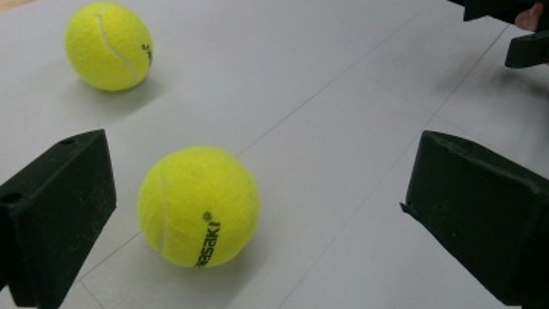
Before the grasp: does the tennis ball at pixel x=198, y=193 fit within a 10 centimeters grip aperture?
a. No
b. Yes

b

